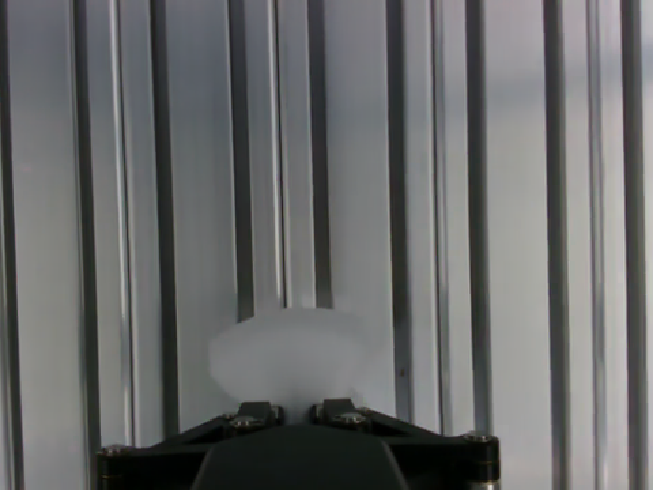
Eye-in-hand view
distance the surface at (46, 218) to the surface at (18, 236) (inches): 0.7
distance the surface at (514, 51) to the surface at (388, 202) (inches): 3.9
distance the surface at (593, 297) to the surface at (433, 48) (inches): 5.9
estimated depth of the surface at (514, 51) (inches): 12.5
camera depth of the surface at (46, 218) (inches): 12.0
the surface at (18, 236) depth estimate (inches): 12.0
